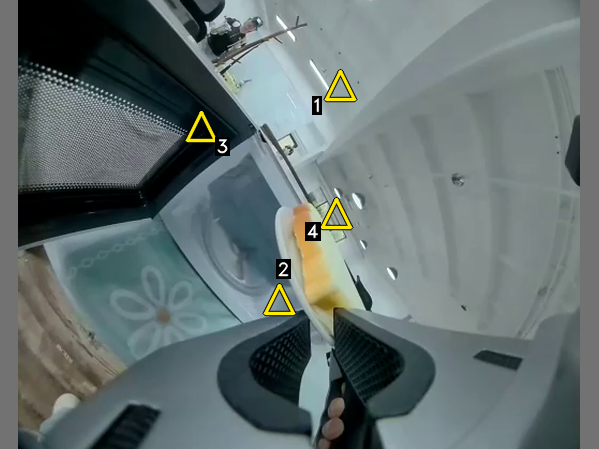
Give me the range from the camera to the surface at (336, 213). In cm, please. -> ~699.0 cm
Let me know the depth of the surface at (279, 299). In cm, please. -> ~37.0 cm
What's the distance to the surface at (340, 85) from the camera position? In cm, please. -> ~340.3 cm
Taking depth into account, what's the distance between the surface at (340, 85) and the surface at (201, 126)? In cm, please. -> ~492.7 cm
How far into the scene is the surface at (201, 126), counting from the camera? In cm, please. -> ~15.2 cm
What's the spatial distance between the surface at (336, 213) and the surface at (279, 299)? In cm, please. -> ~686.0 cm
